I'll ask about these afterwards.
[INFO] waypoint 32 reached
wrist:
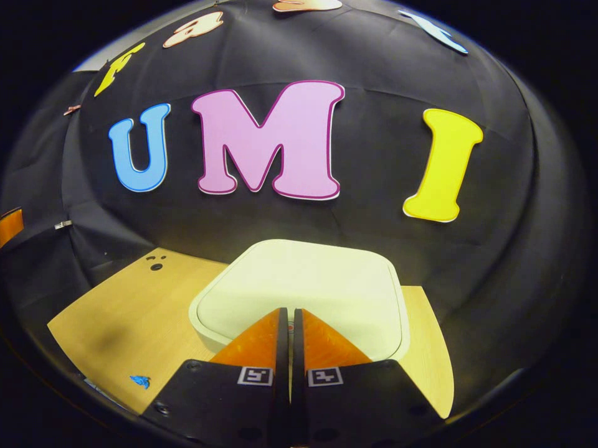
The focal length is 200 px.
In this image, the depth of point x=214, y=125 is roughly 14.5 inches.
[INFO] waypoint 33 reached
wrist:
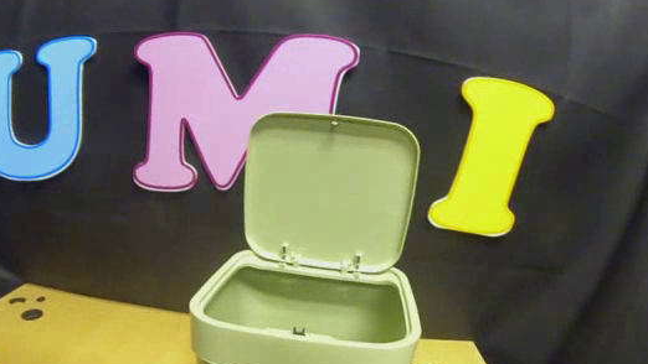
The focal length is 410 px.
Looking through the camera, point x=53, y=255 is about 27.8 inches away.
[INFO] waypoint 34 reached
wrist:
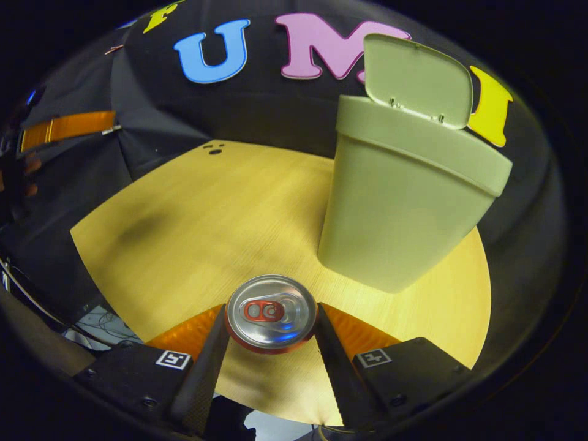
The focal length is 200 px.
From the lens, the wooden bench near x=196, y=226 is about 14.5 inches away.
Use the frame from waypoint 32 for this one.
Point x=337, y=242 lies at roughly 19.5 inches from the camera.
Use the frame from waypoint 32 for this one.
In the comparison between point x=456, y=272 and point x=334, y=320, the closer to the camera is point x=334, y=320.
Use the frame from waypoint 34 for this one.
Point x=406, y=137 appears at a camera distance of 5.2 inches.
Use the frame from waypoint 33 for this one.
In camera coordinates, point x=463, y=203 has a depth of 24.4 inches.
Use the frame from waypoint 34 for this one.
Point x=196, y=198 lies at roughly 17.7 inches from the camera.
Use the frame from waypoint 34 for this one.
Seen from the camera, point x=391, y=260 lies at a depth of 9.1 inches.
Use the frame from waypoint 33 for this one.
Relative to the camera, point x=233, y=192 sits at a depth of 24.8 inches.
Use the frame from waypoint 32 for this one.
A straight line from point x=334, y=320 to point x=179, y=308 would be 19.0 inches long.
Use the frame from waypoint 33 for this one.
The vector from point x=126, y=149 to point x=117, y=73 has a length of 5.8 inches.
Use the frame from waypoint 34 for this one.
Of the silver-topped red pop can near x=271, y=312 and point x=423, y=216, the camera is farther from point x=423, y=216.
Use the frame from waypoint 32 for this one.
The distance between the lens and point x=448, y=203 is 14.2 inches.
